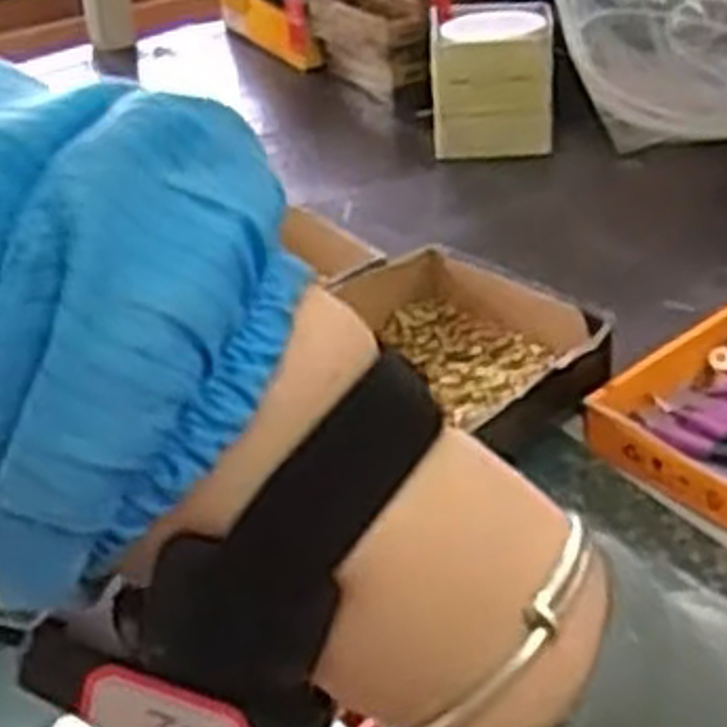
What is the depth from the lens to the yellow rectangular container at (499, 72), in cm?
124.0
